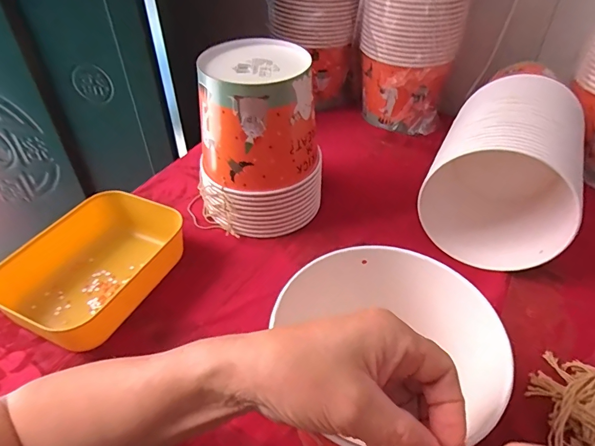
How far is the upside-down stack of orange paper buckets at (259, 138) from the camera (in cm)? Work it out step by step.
Edge pixels: (257, 38), (262, 238)
Actual size ≈ 25.9 cm
Size in the image = sqrt((262 - 257)^2 + (238 - 38)^2) = 200 px
Focal length ≈ 410 px
Distance from the camera = focal length * actual size / size in the image = 410 * 25.9 / 200 = 53.1 cm
